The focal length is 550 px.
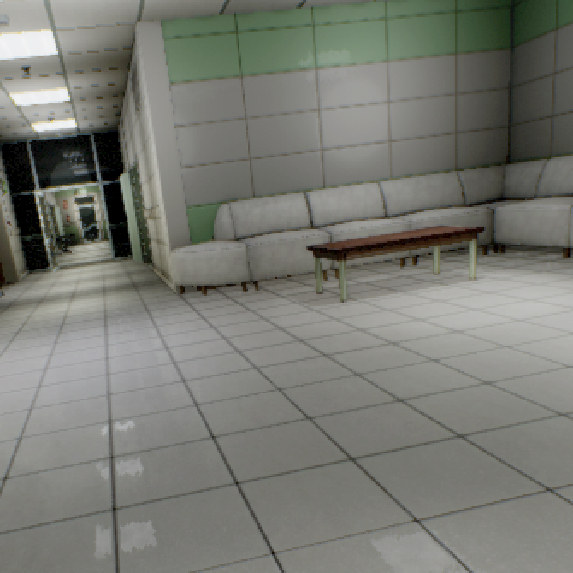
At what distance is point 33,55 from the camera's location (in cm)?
740

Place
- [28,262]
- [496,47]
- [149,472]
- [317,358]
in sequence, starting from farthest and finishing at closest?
[28,262] > [496,47] > [317,358] > [149,472]

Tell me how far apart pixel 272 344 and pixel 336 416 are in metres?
1.57

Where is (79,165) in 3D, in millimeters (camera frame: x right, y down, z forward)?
(-5435, -3078, 14223)

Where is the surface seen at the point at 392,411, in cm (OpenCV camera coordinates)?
(51, 64, 277)

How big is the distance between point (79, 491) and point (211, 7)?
6276 millimetres

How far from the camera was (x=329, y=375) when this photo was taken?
3.41 meters

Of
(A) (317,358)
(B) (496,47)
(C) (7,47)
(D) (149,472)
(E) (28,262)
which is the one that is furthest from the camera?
(E) (28,262)

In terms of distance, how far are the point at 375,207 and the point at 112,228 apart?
8921mm

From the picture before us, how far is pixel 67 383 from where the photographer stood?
3.71m

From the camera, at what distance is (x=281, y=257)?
22.7 ft

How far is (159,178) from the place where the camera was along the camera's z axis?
23.6ft

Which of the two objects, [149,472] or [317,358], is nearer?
[149,472]

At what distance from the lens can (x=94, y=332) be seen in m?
5.42

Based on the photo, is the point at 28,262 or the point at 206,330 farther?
the point at 28,262

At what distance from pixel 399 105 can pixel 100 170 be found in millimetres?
8942

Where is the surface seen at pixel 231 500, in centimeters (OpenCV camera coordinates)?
(-21, 83, 200)

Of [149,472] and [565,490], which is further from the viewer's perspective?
[149,472]

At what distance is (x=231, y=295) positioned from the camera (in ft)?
22.5

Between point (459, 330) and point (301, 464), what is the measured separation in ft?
7.43

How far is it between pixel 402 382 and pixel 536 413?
28.8 inches

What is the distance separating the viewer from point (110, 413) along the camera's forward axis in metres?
3.05

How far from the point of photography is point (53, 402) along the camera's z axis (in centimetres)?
332
